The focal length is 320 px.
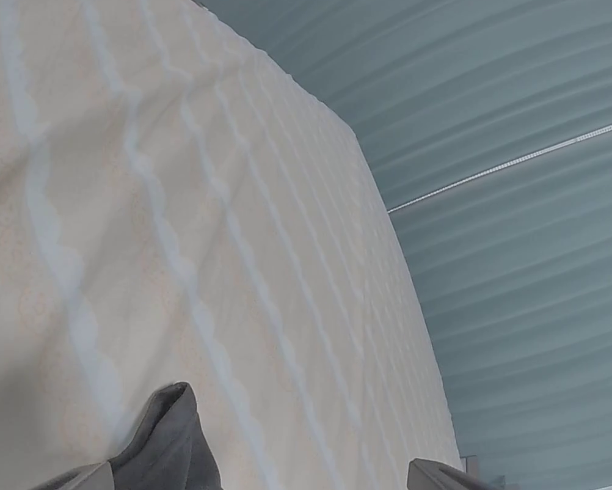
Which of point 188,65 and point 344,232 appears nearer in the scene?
point 188,65

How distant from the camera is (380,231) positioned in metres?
0.824

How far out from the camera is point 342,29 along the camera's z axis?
133.7 cm

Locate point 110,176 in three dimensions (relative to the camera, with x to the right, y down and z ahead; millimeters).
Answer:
(-109, -44, 162)

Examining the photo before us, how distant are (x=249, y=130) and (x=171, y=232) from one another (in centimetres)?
20.6

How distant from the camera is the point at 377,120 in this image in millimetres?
1344

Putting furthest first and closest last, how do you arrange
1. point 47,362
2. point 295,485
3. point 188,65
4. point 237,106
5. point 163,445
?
point 237,106 → point 188,65 → point 295,485 → point 163,445 → point 47,362

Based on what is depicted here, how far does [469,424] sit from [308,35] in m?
1.975

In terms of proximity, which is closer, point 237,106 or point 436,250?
point 237,106

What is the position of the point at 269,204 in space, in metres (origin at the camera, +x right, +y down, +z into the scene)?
(-0.036, -0.042, 0.324)

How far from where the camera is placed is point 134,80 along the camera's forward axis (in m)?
0.211

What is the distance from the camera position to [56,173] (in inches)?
5.14

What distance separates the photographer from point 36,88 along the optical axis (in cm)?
13.5

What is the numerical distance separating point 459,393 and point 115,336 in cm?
157.6

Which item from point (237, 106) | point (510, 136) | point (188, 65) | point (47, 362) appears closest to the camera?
point (47, 362)

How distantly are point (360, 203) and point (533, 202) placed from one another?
90.1 centimetres

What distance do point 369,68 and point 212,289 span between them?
1.418 meters

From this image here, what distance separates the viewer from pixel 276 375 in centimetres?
22.3

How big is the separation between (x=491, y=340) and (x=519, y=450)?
674 mm

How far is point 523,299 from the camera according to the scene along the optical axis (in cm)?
119.6

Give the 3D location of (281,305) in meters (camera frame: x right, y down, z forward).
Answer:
(-0.021, 0.051, 0.267)

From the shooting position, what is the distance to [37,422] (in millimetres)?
80

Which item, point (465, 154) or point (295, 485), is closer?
point (295, 485)
